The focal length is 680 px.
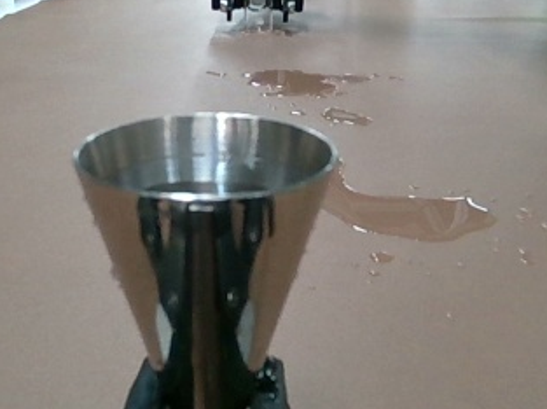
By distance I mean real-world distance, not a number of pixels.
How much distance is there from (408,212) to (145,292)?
1.129 feet

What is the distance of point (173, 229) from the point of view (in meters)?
0.102

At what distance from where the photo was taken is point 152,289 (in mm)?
110

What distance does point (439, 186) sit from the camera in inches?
18.88

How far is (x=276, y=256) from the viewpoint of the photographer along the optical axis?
0.359ft

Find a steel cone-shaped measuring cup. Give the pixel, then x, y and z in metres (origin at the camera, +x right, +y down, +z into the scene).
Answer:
(205, 200), at (-0.010, -0.001, 0.100)

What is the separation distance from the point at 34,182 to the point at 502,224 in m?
0.317

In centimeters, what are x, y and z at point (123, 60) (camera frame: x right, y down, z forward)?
(-19.1, -18.3, 84.5)

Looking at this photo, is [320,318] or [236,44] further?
[236,44]

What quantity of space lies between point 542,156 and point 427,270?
0.224 m

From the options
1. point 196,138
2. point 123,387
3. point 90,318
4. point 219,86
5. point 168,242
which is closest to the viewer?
point 168,242

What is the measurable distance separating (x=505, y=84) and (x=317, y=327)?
1.721ft

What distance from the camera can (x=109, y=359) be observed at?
296mm

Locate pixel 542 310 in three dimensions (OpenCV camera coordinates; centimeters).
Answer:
(13.1, 5.1, 33.8)

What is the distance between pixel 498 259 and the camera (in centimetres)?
38.4

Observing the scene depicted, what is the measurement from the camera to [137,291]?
11.3 centimetres

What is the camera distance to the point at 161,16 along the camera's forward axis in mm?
1166

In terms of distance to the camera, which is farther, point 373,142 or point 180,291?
point 373,142
